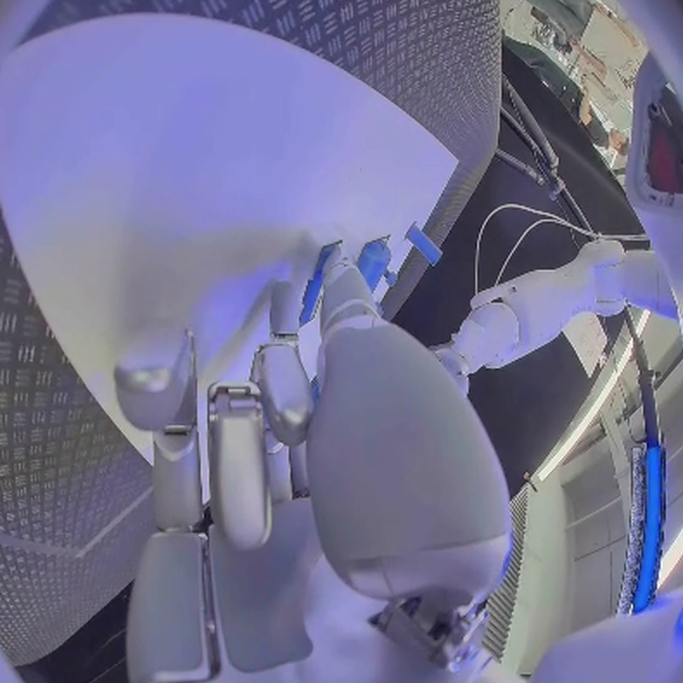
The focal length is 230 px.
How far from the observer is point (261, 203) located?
0.082 m

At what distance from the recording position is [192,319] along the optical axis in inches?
3.38

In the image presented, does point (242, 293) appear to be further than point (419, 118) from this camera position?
No

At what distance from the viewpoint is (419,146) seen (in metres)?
0.155

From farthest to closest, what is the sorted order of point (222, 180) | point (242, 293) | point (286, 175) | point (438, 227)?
point (438, 227) → point (242, 293) → point (286, 175) → point (222, 180)

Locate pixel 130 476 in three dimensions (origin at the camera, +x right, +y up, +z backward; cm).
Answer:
(-14.1, -7.1, -10.7)

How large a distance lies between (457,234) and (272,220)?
76.0cm

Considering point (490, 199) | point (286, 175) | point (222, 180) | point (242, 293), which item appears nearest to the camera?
point (222, 180)

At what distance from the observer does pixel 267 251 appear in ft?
0.333

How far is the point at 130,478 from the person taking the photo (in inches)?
4.24

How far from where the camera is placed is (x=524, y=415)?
0.883m

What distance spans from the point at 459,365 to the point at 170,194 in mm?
382

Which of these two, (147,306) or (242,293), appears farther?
(242,293)

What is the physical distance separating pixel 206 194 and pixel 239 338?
0.241 ft

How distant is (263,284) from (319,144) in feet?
0.197

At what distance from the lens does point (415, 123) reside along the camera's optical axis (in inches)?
5.21

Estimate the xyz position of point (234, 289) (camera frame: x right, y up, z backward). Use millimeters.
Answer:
(-48, 19, -98)

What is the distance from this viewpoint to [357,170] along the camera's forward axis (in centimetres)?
11.7

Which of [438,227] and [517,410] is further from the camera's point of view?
[517,410]

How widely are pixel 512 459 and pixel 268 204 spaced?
51.34 inches

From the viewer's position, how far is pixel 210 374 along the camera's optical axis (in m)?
0.118

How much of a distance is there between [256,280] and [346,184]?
0.210ft

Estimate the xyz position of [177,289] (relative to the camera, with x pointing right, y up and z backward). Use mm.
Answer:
(-59, 16, -71)
